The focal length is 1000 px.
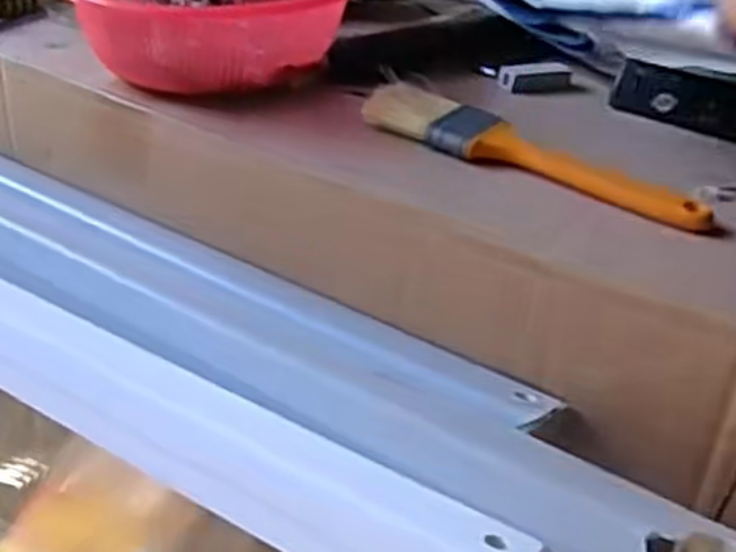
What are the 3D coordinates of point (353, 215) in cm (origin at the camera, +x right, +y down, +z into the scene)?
(-0.7, -2.9, 48.4)

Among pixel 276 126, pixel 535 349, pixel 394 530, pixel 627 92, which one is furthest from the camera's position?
pixel 627 92

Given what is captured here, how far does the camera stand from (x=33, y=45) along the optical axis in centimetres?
62.2

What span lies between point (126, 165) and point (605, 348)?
296mm

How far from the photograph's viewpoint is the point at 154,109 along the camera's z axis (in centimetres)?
55.2

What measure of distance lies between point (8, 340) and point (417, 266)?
0.21 metres

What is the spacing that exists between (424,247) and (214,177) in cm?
13.7

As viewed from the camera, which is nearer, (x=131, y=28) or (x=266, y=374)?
(x=266, y=374)

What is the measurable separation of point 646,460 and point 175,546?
2026 mm

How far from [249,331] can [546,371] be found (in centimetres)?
14.3

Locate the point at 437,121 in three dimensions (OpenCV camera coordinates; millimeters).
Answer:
(35, -80, 522)

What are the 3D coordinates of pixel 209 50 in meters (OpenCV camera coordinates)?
(-0.088, -0.125, 0.548)

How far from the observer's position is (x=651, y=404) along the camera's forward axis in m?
0.45

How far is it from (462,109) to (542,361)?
0.14m

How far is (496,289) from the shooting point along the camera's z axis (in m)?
0.46

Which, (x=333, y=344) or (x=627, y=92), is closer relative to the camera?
(x=333, y=344)

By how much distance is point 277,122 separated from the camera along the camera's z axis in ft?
1.77

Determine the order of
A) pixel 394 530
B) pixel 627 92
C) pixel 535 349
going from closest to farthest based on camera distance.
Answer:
1. pixel 394 530
2. pixel 535 349
3. pixel 627 92

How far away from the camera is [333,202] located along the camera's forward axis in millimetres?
485

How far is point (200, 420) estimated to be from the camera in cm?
46.5

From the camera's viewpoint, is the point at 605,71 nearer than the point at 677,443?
No

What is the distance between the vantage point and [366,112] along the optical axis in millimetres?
540

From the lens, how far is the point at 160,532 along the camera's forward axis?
2.34 m
